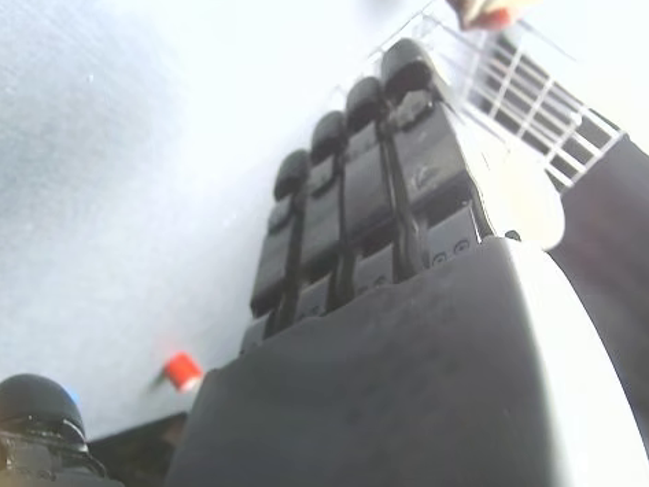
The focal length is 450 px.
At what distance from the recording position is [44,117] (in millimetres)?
172

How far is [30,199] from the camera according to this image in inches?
7.66

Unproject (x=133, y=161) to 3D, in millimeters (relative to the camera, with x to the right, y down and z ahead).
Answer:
(-96, -41, 224)

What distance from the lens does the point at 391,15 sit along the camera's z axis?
0.976ft

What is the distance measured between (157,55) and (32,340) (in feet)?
0.629

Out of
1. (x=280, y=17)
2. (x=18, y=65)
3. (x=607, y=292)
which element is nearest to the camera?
(x=18, y=65)

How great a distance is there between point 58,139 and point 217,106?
83 millimetres

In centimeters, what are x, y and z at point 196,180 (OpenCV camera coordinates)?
(-7.8, -3.9, 27.4)

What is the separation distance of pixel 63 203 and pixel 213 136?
0.086 m

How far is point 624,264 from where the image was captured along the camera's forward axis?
2.639 ft

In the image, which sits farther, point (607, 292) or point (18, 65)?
point (607, 292)

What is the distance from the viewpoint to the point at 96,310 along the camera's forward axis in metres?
0.297

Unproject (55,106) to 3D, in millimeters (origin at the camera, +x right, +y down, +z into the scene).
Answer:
(-105, -54, 172)

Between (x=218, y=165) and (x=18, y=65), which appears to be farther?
(x=218, y=165)

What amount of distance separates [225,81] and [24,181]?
0.345 feet

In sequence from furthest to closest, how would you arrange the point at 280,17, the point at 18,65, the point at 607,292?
the point at 607,292, the point at 280,17, the point at 18,65

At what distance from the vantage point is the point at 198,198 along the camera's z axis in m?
0.287

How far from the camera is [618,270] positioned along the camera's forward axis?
31.97 inches

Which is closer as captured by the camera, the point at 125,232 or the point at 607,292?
the point at 125,232

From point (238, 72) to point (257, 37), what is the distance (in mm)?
20

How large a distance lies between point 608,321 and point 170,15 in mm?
891

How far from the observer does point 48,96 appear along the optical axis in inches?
6.57

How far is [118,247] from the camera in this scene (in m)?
0.265
